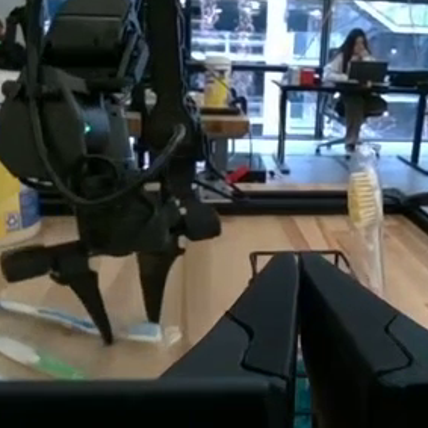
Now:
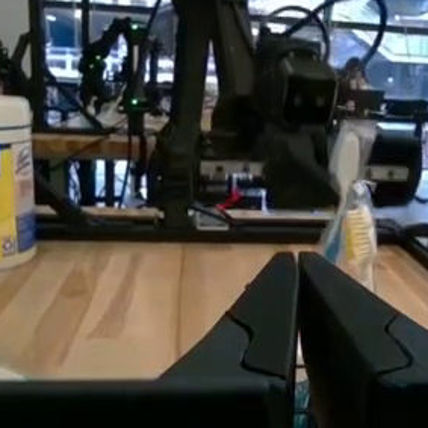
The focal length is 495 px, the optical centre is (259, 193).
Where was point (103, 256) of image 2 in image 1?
hidden
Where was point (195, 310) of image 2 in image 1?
[201, 282]
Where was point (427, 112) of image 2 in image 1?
out of view
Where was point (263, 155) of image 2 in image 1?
moved
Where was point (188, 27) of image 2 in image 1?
moved
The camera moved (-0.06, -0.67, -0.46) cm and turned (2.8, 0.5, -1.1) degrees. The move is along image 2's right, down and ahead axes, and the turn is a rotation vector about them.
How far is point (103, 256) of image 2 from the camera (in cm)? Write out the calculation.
Match in image 1: hidden, so can't triangulate
Depth ≈ 68.2 cm
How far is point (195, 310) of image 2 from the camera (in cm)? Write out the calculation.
Match in image 1: (201, 282)
Lens distortion: small
Without the rotation = (201, 282) rotated by (-2.8, -0.5, 1.1) degrees = (194, 306)
Parallax in y = 306 - 310 = -4 px, too small to triangulate
Depth ≈ 55.1 cm
